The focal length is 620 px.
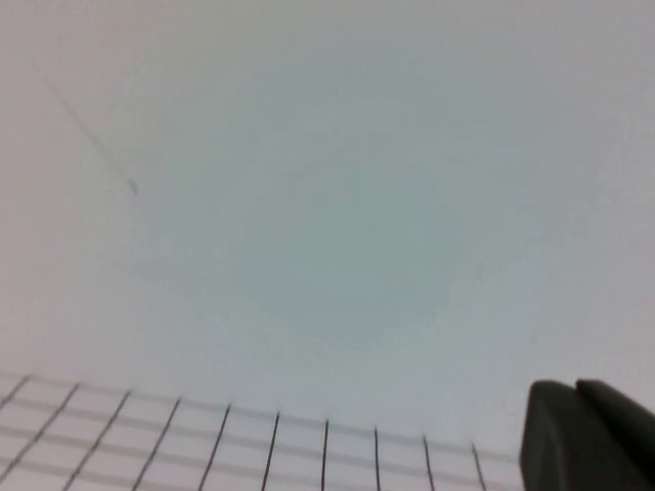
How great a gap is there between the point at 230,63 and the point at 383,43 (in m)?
0.12

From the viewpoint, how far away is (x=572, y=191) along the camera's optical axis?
1.644 ft

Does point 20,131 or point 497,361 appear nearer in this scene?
point 20,131

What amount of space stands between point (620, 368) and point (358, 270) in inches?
9.81

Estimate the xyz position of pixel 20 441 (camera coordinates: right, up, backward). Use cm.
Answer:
(-24.3, -14.5, -49.9)

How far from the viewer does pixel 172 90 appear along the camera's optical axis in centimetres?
48.2

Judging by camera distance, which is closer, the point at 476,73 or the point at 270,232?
the point at 476,73

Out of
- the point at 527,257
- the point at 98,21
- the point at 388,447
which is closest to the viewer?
the point at 98,21

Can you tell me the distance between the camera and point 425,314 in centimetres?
55.2

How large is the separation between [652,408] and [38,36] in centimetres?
60.2

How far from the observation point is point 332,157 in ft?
1.65

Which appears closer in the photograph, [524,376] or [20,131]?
[20,131]

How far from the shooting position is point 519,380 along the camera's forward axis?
22.51 inches

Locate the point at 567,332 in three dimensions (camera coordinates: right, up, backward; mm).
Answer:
(213, -65, -550)

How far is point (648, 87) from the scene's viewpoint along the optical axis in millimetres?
463

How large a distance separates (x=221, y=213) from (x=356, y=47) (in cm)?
17.2

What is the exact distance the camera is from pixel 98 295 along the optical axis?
551 millimetres

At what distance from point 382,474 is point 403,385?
0.270 feet

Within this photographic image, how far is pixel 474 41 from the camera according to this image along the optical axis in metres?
0.46

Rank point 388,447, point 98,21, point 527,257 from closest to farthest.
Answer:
point 98,21 → point 527,257 → point 388,447

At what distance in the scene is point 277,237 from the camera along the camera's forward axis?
529mm

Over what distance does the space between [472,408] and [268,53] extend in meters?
0.36

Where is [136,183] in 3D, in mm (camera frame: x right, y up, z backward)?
(-155, 62, -512)
